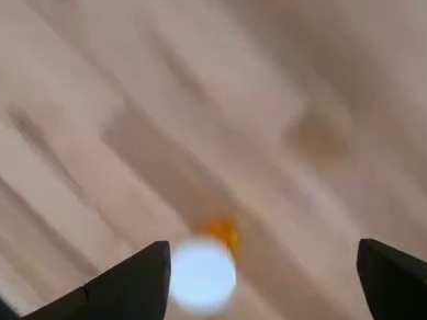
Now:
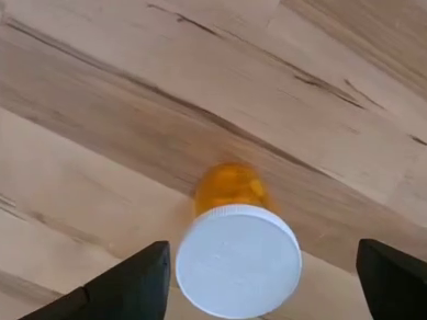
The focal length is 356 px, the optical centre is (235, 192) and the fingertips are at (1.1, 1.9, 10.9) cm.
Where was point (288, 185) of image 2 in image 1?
[252, 244]
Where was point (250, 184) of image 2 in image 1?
[230, 234]
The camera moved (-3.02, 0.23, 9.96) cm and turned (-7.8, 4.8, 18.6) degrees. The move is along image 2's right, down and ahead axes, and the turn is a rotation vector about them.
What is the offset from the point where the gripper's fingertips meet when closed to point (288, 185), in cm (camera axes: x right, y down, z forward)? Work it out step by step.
Same point in image 1: (252, 244)
Lens distortion: small
Corrected for the turn = (252, 244) rotated by (7.8, -4.8, -18.6) degrees = (230, 193)
Shift in x = 230 - 288 = -58 px
Pixels from centre = 230 - 235 = -5 px
Depth = (focal length * move right - pixels from centre * move ahead) / shift = (356 * (-3.02) - (-5) * 9.96) / (-58) = (-1075.12 - (-49.8)) / (-58) = -1025.32 / (-58) = 17.7 cm
Right of the camera = (x - centre x) * depth / focal length = (288 - 235) * 17.7 / 356 = 2.6 cm
Down from the camera = (y - centre y) * depth / focal length = (185 - 192) * 17.7 / 356 = -0.3 cm
Offset = (right, down, depth) - fingertips = (2.6, -0.3, 17.7) - (1.1, 1.9, 10.9) = (1.5, -2.2, 6.8) cm
Between the fingers? no
